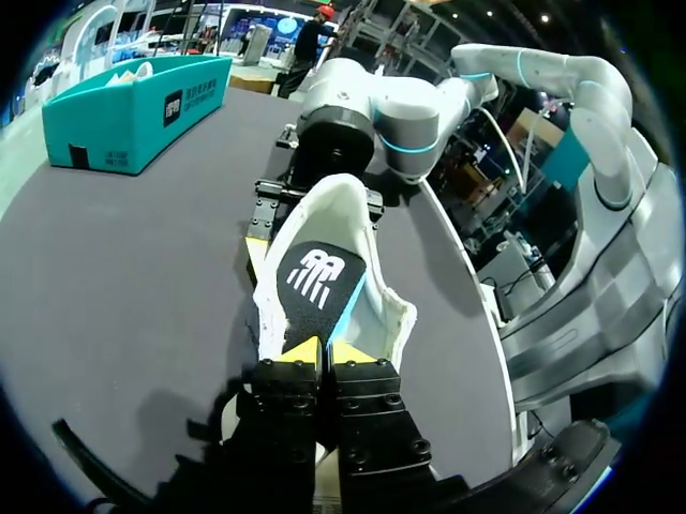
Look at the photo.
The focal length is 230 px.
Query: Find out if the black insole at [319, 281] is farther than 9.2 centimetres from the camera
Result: yep
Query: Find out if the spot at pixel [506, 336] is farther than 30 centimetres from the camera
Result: yep
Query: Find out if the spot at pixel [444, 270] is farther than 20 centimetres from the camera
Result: yep
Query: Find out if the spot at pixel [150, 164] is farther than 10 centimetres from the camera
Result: yep
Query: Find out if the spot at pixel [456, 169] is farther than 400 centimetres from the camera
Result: nope
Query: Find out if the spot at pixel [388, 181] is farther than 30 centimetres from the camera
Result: yep
